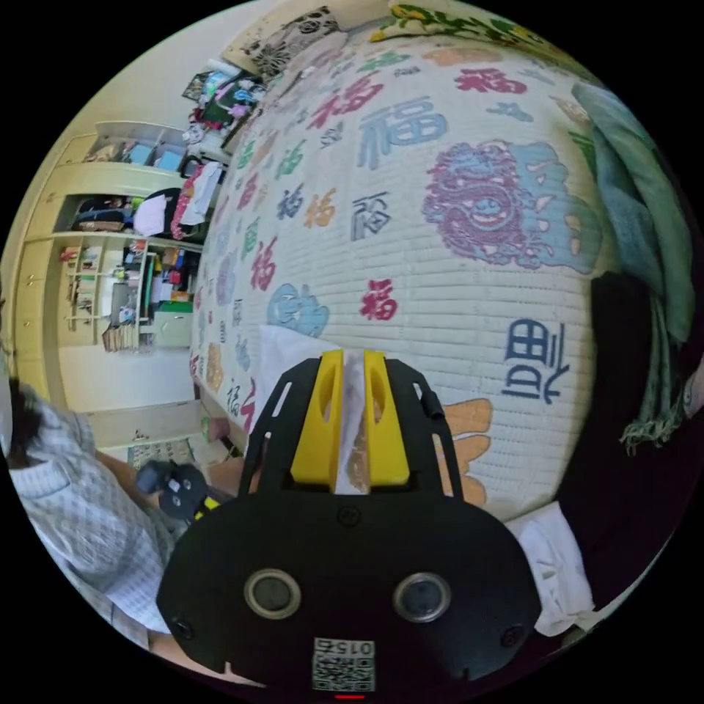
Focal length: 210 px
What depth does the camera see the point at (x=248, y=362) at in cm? 41.6 cm
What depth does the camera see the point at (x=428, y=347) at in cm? 18.6 cm
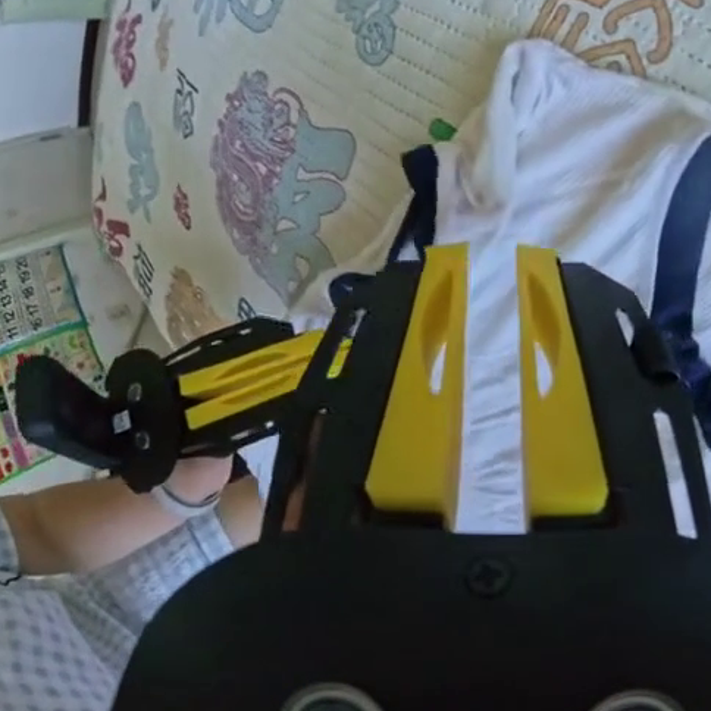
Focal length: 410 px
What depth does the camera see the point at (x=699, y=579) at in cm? 3.9 cm
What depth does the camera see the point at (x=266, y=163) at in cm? 30.6 cm
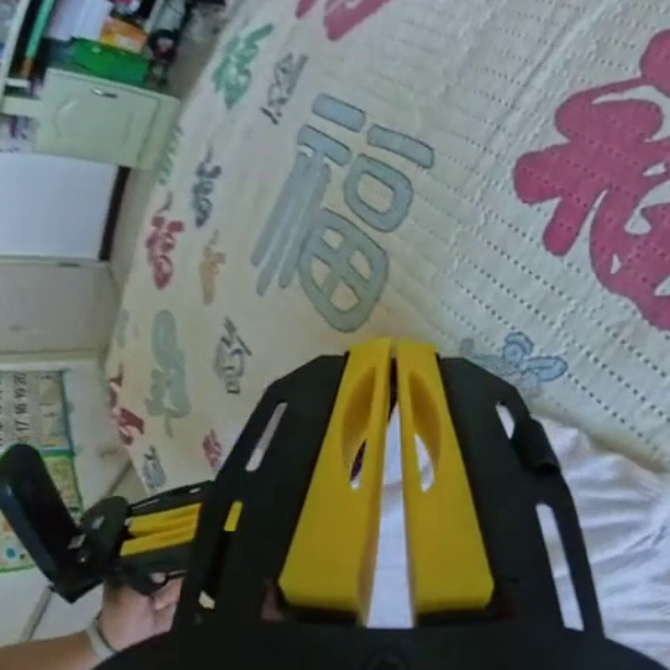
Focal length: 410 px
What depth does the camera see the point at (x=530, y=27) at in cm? 17.1 cm
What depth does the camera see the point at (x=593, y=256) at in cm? 15.9 cm
